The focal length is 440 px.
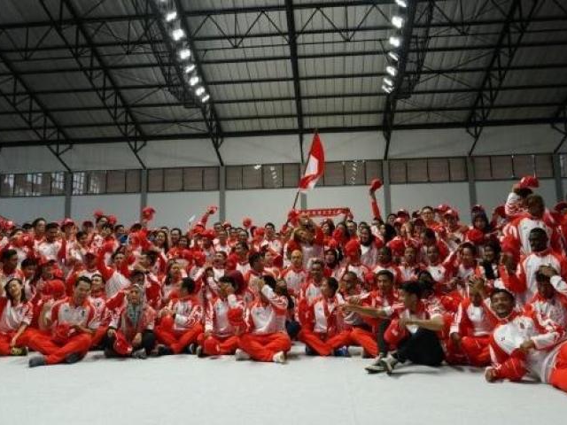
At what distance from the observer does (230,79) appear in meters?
16.6

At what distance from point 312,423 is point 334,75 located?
1473 cm

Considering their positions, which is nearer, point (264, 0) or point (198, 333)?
point (198, 333)

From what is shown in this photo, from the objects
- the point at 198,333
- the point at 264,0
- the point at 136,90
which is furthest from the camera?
the point at 136,90

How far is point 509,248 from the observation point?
5544mm

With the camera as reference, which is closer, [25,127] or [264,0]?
[264,0]

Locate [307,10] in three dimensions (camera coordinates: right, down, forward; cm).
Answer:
(76, -629, 1379)

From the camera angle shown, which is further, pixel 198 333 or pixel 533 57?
pixel 533 57

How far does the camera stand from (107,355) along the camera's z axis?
5829mm

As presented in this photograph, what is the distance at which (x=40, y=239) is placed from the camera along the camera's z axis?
8.00 meters

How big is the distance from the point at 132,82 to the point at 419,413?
16506 millimetres

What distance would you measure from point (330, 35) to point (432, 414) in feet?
44.4

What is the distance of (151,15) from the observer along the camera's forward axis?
1326 cm

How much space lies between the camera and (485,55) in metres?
15.1

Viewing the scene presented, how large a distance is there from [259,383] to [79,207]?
17.8 meters

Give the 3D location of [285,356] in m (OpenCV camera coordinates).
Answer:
(0.03, 1.83, 5.65)

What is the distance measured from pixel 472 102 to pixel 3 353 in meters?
17.1

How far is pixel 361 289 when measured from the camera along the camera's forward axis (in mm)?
6440

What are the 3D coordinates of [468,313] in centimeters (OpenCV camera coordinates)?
(217, 119, 520)

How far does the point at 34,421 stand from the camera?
317 centimetres

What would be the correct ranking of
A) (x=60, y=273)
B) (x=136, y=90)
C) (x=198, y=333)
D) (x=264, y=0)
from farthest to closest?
1. (x=136, y=90)
2. (x=264, y=0)
3. (x=60, y=273)
4. (x=198, y=333)

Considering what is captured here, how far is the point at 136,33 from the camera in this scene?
15022mm

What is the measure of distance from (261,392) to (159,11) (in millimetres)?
12163
